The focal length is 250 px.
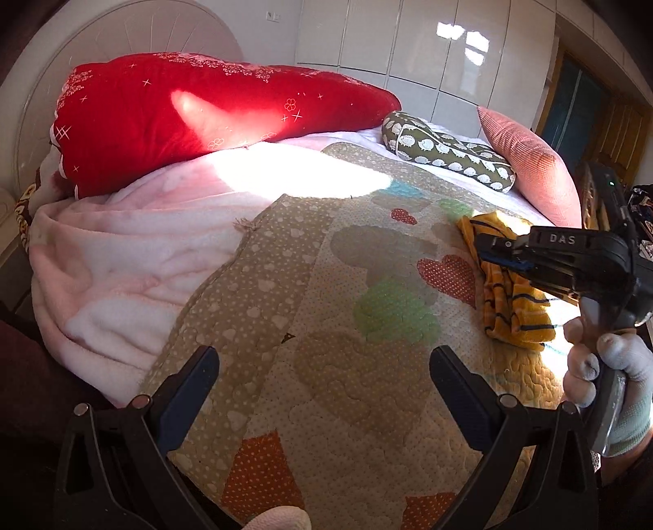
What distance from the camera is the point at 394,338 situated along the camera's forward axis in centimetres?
23.2

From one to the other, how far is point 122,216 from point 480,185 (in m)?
0.820

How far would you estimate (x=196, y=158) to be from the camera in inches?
17.45

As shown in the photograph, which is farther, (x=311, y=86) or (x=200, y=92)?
(x=311, y=86)

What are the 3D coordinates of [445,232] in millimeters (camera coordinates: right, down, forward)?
(200, -68, 379)

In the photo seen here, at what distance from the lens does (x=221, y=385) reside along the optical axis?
16.8 cm

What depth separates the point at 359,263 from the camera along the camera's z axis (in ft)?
0.977

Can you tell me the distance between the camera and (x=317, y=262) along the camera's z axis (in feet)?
0.947

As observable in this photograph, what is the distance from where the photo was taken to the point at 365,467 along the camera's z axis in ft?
0.464

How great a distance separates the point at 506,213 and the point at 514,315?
0.405 m

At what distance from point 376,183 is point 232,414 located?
0.438 meters

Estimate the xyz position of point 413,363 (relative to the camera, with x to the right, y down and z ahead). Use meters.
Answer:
(0.083, 0.084, 0.214)

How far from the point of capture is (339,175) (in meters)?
0.443

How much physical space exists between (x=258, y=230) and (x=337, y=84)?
57.0 cm

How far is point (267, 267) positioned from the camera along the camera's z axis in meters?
0.272

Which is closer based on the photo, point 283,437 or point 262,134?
point 283,437

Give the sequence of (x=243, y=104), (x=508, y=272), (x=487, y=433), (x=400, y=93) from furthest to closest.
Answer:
1. (x=400, y=93)
2. (x=243, y=104)
3. (x=508, y=272)
4. (x=487, y=433)

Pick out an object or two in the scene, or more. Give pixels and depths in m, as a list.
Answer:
- quilt (358, 367): 0.203 m
